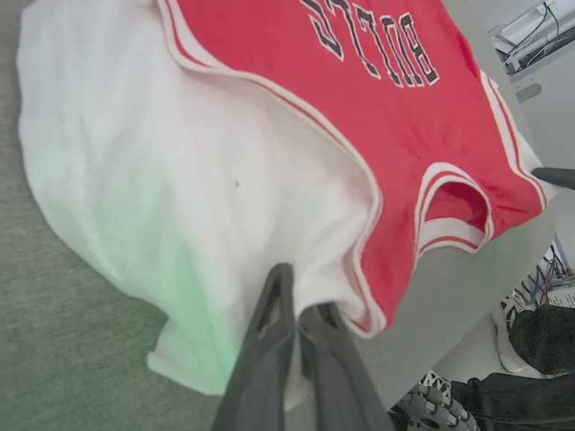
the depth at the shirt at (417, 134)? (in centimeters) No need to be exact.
Maybe 23 centimeters.
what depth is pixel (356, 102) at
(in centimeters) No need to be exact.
Roughly 20 centimeters from the viewpoint.
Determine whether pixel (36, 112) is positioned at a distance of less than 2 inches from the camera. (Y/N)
N.
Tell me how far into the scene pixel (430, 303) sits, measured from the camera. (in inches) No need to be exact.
10 inches.
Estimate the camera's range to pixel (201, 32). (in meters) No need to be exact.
It's roughly 0.15 meters from the lens.
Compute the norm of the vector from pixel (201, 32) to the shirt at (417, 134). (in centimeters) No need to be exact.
Roughly 15 centimeters.
